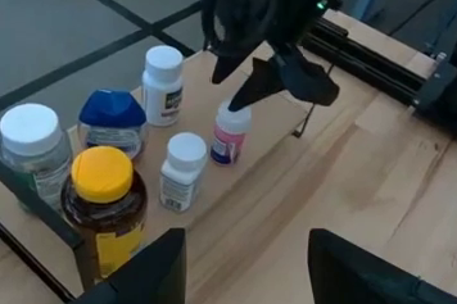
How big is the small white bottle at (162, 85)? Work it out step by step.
Real span ~ 10.0 cm
Edges: (161, 126), (163, 46)
Span in pixels = sqrt((163 - 161)**2 + (126 - 46)**2) = 80 px
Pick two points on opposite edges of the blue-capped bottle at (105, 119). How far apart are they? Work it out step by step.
Real span ~ 7.2 cm
Edges: (80, 114), (146, 128)
Span in pixels = sqrt((146 - 80)**2 + (128 - 114)**2) = 67 px
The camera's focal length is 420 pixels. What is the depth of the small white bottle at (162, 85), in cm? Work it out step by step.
Depth = focal length * real span / span in pixels = 420 * 10.0 / 80 = 52.5 cm
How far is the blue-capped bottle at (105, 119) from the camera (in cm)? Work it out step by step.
Depth = focal length * real span / span in pixels = 420 * 7.2 / 67 = 45.1 cm
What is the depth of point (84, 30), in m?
2.185
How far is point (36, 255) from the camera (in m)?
0.414
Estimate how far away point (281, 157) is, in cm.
61.1
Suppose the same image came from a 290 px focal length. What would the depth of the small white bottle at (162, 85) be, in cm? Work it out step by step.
Depth = focal length * real span / span in pixels = 290 * 10.0 / 80 = 36.2 cm
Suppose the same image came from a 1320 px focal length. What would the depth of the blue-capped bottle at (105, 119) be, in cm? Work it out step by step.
Depth = focal length * real span / span in pixels = 1320 * 7.2 / 67 = 141.9 cm
